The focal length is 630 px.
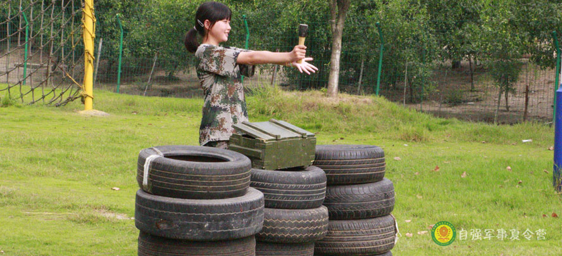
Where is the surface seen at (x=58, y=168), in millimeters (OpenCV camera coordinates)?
(-2735, 494, 7723)

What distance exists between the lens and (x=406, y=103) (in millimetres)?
15266

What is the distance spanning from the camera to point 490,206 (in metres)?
6.71

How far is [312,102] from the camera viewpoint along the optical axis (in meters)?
13.2

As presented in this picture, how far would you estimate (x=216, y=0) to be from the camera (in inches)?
746

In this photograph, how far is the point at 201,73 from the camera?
167 inches

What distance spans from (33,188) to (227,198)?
382cm

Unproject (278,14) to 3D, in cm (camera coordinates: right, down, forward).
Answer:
(-6, -307, 1700)

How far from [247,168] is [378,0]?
12.9 metres

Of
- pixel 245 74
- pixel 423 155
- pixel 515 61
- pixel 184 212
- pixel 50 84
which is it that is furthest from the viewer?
pixel 50 84

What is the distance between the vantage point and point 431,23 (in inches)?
667

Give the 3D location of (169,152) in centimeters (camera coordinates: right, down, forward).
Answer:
(-68, 15, 386)

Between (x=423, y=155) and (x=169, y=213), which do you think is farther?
(x=423, y=155)

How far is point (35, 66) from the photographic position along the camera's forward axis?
21.8 meters

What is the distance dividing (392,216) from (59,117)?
8.58 m

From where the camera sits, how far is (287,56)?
3793 millimetres

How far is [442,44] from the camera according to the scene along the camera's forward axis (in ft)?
53.5

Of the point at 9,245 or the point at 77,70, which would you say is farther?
the point at 77,70

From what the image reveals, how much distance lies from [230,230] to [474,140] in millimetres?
8714

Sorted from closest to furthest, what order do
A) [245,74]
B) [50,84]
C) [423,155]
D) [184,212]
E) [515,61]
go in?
[184,212]
[245,74]
[423,155]
[515,61]
[50,84]

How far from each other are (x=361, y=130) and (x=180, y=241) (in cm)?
876

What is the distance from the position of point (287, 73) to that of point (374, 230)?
12384 millimetres

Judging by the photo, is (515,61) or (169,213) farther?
(515,61)
